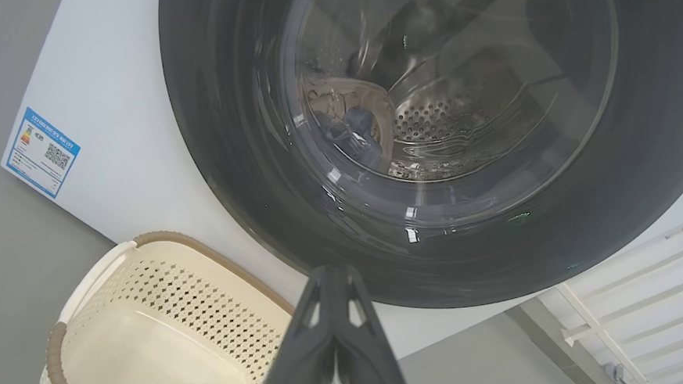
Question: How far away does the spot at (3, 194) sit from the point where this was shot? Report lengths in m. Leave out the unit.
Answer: 0.469

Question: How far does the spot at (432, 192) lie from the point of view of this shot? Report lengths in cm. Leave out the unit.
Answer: 43.0

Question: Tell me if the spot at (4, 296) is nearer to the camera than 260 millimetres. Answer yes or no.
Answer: no

